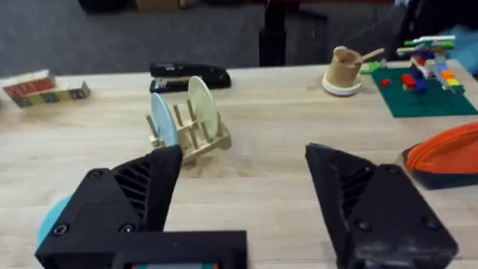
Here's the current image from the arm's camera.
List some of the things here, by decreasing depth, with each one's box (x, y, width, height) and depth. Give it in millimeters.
black stapler: [150, 63, 81, 30], 598 mm
white saucer: [322, 72, 40, 24], 575 mm
colorful toy brick: [401, 74, 14, 13], 571 mm
green lego baseplate: [371, 68, 107, 49], 551 mm
wooden cup: [326, 46, 37, 42], 542 mm
cream plate: [188, 76, 31, 62], 468 mm
light blue round object: [151, 93, 28, 53], 438 mm
orange and black pouch: [403, 122, 75, 67], 392 mm

